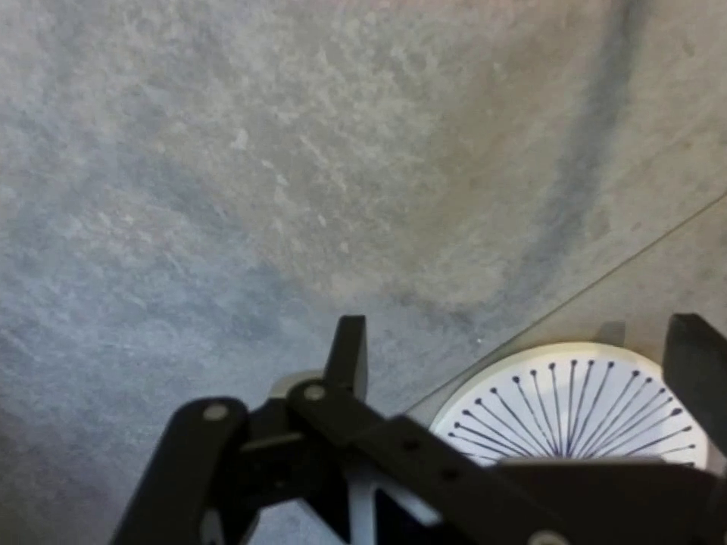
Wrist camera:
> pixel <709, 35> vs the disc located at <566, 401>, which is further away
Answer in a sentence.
Of the two, pixel <709, 35> and the disc located at <566, 401>, the farther is the disc located at <566, 401>.
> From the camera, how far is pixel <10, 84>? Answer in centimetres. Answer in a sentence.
By my estimate, pixel <10, 84> is 15.8 cm from the camera.
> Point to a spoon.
I can't spot any spoon.
